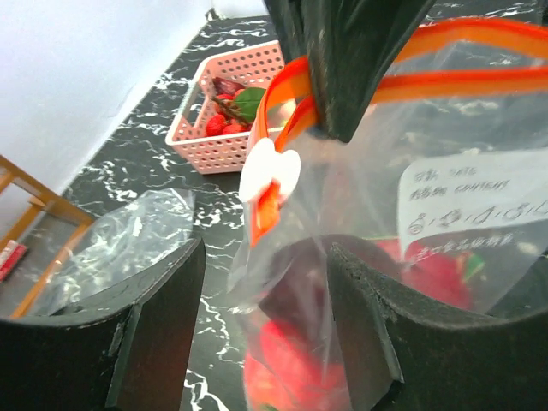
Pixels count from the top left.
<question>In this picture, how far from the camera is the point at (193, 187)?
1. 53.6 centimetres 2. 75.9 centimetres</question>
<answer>1.</answer>
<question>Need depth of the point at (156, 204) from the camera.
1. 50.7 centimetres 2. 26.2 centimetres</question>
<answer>1.</answer>
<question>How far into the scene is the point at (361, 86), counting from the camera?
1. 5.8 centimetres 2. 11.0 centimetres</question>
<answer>2.</answer>
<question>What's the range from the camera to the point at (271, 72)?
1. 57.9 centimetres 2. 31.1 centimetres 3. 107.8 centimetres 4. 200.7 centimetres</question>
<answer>1.</answer>
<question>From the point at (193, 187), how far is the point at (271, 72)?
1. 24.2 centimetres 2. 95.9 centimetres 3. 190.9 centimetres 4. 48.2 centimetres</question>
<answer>1.</answer>
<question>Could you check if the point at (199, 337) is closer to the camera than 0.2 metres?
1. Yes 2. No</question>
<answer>2.</answer>
